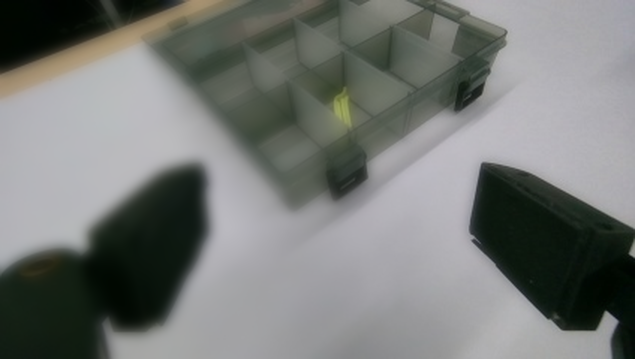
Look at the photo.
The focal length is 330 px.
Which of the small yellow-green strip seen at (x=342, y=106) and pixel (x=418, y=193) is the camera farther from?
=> The small yellow-green strip seen at (x=342, y=106).
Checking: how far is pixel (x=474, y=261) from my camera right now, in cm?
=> Approx. 17.5 centimeters.
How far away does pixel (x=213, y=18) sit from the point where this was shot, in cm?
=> Approx. 34.5 centimeters.
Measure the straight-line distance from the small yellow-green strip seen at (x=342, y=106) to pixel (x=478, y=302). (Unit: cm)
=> Approx. 15.5 centimeters.
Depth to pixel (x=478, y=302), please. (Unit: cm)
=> Approx. 16.2 centimeters.
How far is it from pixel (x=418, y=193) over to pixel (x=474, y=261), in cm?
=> Approx. 5.0 centimeters.
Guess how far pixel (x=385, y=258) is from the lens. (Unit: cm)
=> Approx. 17.9 centimeters.
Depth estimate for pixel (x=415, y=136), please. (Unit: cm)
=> Approx. 23.0 centimeters.
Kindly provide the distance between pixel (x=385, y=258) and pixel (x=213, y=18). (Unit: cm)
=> Approx. 30.9 centimeters.
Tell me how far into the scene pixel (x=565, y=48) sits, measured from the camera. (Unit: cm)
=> Approx. 27.7 centimeters.
